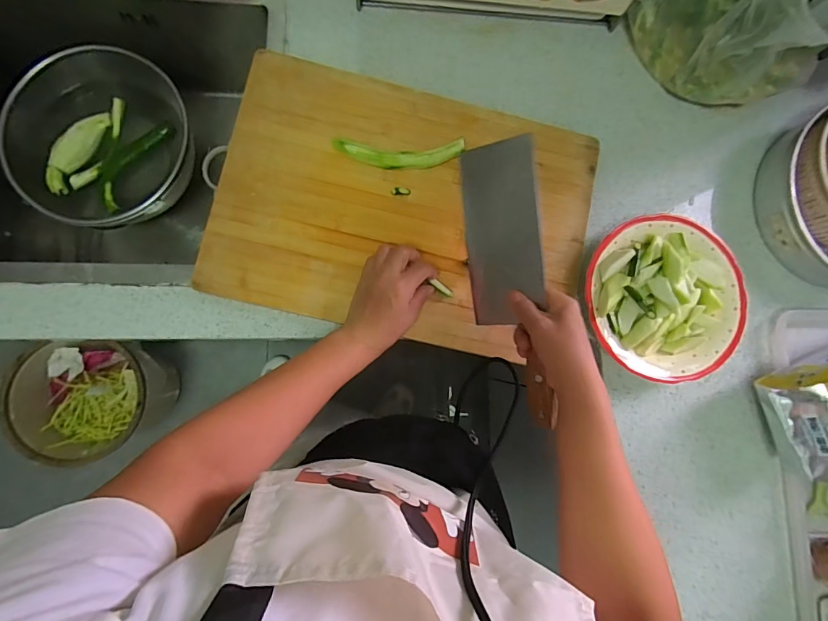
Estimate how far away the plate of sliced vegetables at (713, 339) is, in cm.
52.5
